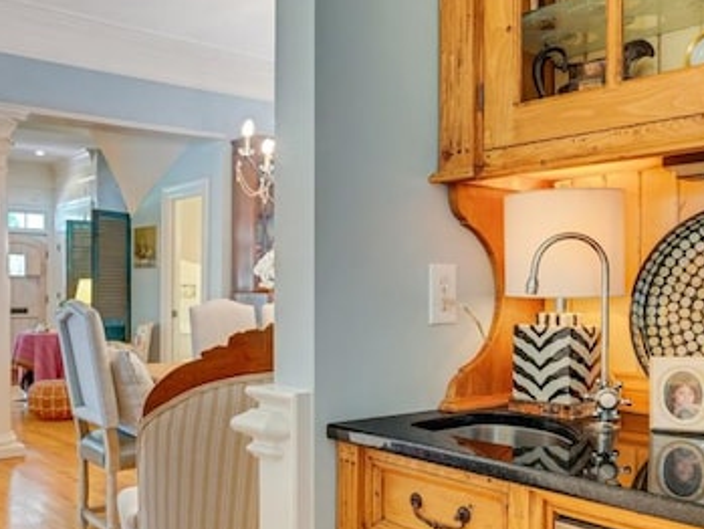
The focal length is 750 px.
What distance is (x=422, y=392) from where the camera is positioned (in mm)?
1601

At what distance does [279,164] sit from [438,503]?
0.71 meters

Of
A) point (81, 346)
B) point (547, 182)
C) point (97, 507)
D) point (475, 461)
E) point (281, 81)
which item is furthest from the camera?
point (97, 507)

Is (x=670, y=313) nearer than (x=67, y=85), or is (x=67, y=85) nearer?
(x=670, y=313)

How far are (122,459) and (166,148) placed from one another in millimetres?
4189

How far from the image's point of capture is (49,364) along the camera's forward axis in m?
6.95

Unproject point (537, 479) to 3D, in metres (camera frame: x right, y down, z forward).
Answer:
(0.27, 0.32, 1.13)

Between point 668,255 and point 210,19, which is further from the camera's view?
point 210,19

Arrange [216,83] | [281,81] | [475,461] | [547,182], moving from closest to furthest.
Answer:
[475,461] < [281,81] < [547,182] < [216,83]

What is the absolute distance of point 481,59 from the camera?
1588 millimetres

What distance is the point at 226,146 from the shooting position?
601 centimetres

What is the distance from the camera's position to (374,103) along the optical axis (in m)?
1.52

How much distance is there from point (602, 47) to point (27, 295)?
1044 cm

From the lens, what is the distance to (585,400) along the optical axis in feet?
5.46

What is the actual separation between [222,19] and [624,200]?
3824mm

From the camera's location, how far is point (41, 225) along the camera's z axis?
424 inches

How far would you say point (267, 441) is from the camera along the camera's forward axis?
1.45m

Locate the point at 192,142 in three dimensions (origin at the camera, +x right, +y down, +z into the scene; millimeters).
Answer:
(-1295, -983, 6014)

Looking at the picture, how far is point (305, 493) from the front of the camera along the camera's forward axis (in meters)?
1.41

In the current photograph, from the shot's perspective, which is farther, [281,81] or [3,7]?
[3,7]

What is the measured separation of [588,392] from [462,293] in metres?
0.34

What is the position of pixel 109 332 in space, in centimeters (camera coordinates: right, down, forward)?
(-252, 70, 757)

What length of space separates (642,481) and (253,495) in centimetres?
98
